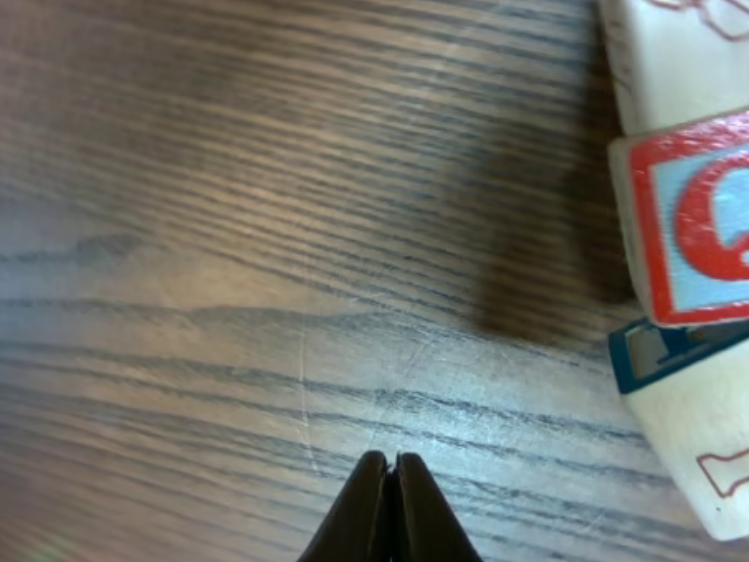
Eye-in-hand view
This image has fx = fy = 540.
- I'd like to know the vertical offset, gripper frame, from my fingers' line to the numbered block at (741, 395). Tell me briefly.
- About 0.022 m up.
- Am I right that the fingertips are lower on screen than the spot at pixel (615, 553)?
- No.
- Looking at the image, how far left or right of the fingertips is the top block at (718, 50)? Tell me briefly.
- About 0.045 m right.
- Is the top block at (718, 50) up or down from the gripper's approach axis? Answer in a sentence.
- The gripper should go up.
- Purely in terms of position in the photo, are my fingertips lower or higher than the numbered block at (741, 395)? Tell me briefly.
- The fingertips are lower in the photo.
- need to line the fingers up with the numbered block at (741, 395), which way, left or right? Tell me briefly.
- Right, no doubt.
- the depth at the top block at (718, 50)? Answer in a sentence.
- Its depth is about 0.072 m.
